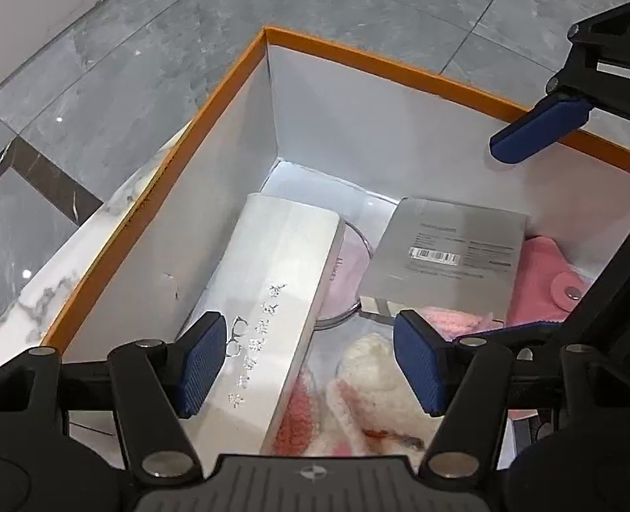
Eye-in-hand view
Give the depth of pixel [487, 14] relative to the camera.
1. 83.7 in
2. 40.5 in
2. 40.5 in
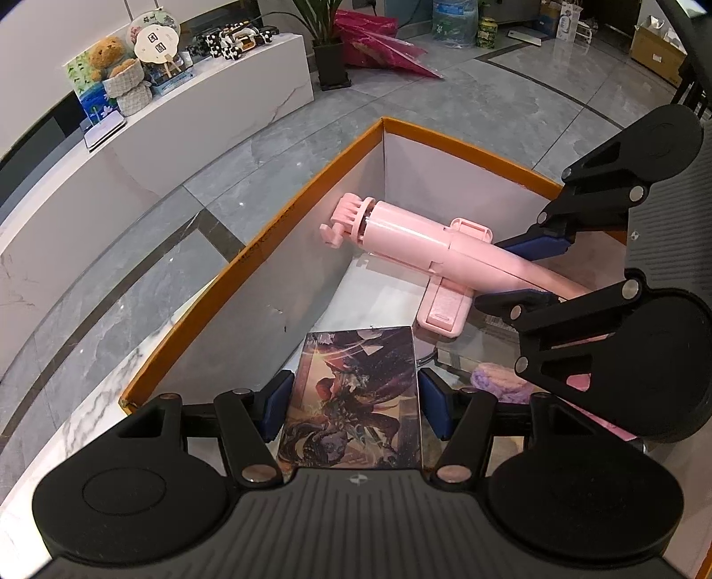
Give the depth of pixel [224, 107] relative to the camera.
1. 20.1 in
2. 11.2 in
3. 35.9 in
3. 35.9 in
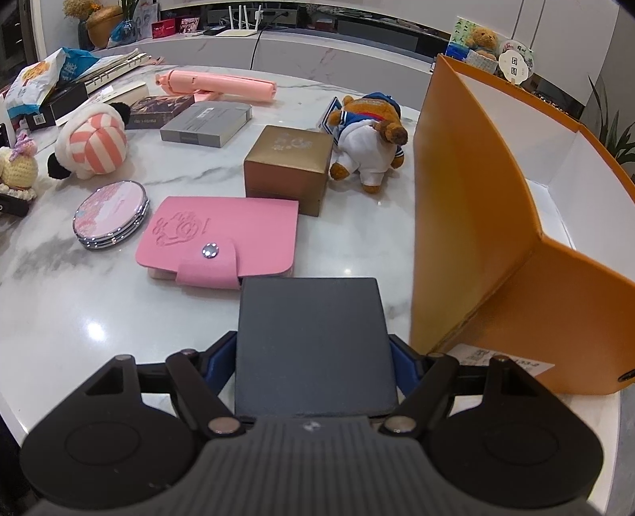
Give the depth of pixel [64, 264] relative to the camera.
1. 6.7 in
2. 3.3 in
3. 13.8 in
1. 6.7 in
